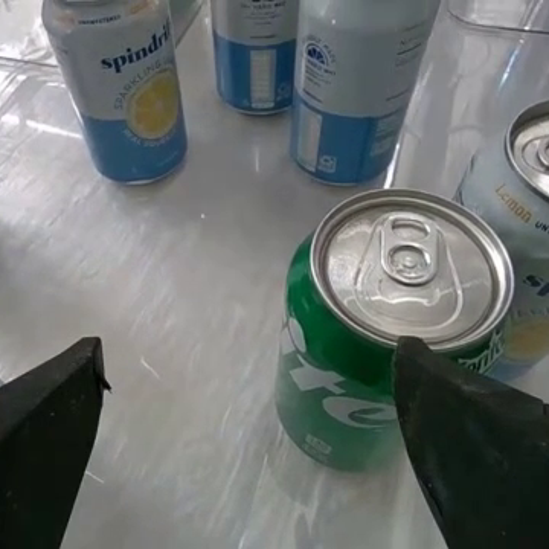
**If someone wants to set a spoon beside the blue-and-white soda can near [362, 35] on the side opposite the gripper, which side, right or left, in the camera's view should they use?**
right

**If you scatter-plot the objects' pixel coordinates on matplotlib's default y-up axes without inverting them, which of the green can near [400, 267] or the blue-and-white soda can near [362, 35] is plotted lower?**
the blue-and-white soda can

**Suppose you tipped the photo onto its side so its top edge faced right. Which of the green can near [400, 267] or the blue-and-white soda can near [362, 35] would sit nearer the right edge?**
the blue-and-white soda can

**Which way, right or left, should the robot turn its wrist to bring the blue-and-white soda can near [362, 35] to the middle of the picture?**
right

